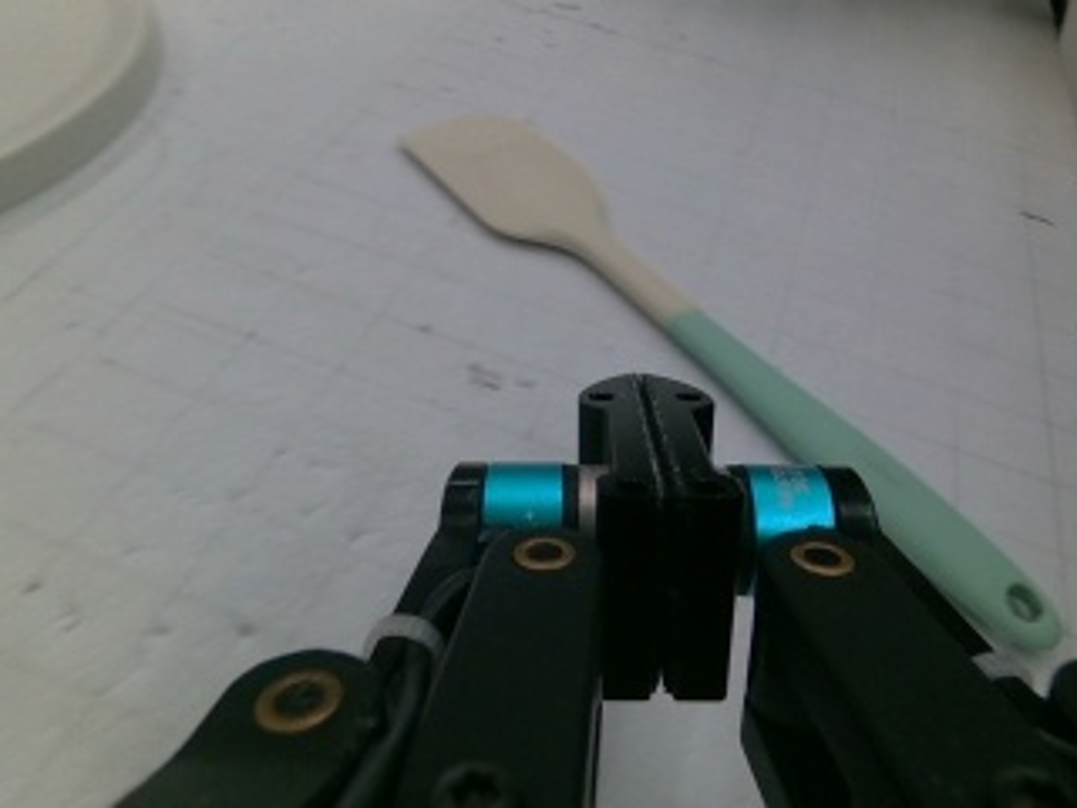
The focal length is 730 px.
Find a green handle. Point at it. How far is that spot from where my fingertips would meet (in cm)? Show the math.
Where the fingertips would meet: at (631, 452), depth ≈ 11.4 cm
Green handle: at (944, 543), depth ≈ 15.3 cm
Ahead = object depth - fingertip depth = 15.3 - 11.4 = 3.9 cm
Right of the fingertips ≈ 6.9 cm
Down from the fingertips ≈ 2.2 cm
Distance = sqrt(ahead^2 + right^2 + down^2) = sqrt(3.9^2 + 6.9^2 + 2.2^2) = 8.2 cm
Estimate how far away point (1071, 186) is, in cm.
26.1
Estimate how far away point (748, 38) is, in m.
0.304
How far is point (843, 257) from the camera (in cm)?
22.0
